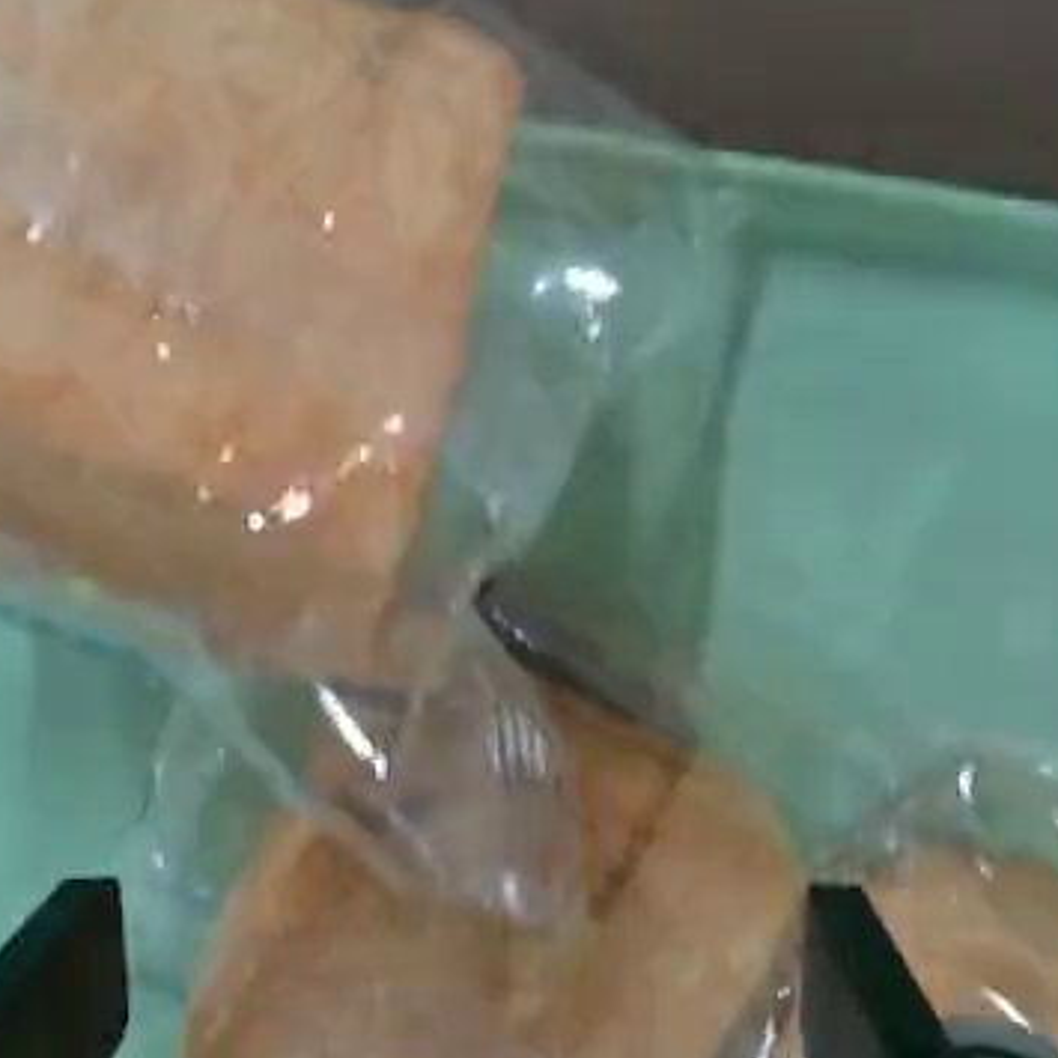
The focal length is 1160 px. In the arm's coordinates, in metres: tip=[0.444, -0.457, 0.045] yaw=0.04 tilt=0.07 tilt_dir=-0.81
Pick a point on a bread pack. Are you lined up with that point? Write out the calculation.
Bread pack: pixel (496, 987)
Spot straight below the gripper: (471, 885)
Error right in the image ≈ 0.003 m
Error up in the image ≈ -0.014 m
Image right, in the arm's axes = (cos(yaw), sin(yaw)) = (cos(0.04), sin(0.04)) = (0.999, 0.040)
Image up, in the arm's axes = (-sin(yaw), cos(yaw)) = (-0.040, 0.999)
Move = error right * image right + error up * image up = 0.003 * (0.999, 0.040) + (-0.014) * (-0.040, 0.999) = (0.004, -0.014) m
New position = tip + move = (0.444, -0.457) + (0.004, -0.014) = (0.448, -0.471) m
Distance to move = sqrt(0.004^2 + (-0.014)^2) = 0.015 m
Lined up (within 0.02 m)? 0.015 < 0.02, so yes
